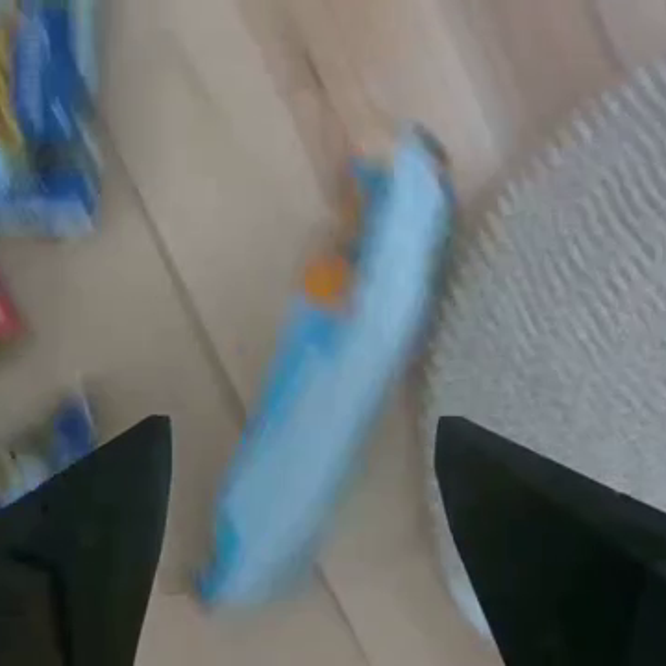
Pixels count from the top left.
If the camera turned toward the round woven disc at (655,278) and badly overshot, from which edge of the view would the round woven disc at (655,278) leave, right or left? Left
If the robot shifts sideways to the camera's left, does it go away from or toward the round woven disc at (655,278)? Away from
